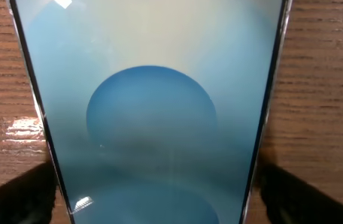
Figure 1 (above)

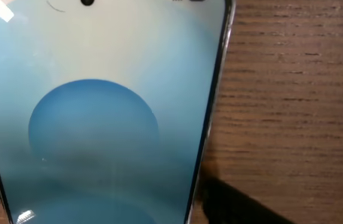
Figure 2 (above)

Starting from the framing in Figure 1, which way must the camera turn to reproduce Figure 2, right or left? Right.
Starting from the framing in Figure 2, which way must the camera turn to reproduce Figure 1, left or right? Left.
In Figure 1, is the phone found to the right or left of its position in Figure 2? Right.
